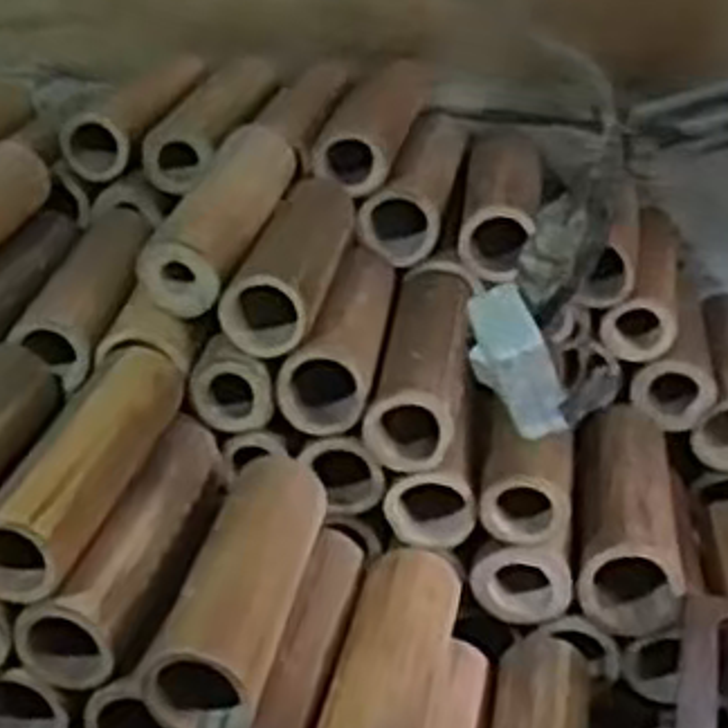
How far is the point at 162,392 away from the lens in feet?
2.481

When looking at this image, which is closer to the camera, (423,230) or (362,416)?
(362,416)

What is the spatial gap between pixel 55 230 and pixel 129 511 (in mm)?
290

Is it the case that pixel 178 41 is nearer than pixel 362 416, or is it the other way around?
pixel 362 416

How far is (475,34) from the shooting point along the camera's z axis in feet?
3.437

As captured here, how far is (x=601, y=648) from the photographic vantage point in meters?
0.827

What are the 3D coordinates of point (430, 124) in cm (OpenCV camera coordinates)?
(5.0, -18.2, 105.2)

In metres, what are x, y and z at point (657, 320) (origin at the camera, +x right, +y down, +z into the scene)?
(0.190, -0.029, 0.927)

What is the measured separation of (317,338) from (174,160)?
0.220m

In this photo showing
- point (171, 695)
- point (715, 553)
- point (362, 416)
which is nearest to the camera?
point (171, 695)

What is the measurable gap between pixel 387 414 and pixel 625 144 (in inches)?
12.49

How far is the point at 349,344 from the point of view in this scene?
791mm

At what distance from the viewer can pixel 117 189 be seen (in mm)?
954

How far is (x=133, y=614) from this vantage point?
2.190 feet

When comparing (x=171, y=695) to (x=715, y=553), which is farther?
(x=715, y=553)

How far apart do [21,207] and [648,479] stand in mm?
437

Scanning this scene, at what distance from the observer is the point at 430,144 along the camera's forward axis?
1007 millimetres

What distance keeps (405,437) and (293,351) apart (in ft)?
0.263

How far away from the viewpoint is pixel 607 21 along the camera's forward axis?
40.36 inches

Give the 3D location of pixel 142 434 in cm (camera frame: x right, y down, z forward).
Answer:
(-12.0, 3.9, 73.6)

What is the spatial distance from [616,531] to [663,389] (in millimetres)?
172

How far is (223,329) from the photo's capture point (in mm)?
787

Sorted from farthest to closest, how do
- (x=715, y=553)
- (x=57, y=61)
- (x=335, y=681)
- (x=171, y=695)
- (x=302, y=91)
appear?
1. (x=57, y=61)
2. (x=302, y=91)
3. (x=715, y=553)
4. (x=335, y=681)
5. (x=171, y=695)
